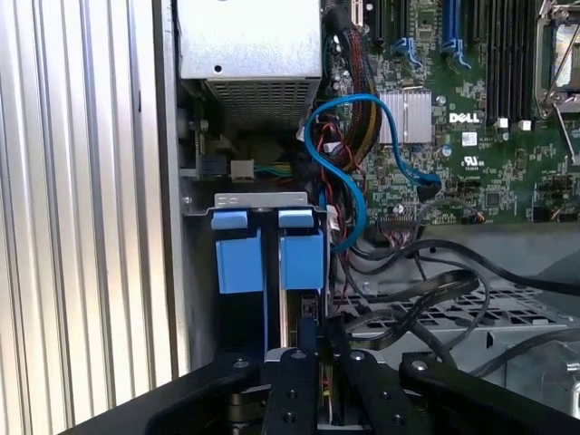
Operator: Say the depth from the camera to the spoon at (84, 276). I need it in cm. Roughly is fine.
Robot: spoon not found
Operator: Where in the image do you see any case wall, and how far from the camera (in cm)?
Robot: (177, 236), 16 centimetres
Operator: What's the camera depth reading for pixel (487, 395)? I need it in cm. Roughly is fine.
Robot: roughly 8 centimetres
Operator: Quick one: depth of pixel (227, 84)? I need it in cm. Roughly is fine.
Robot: roughly 16 centimetres
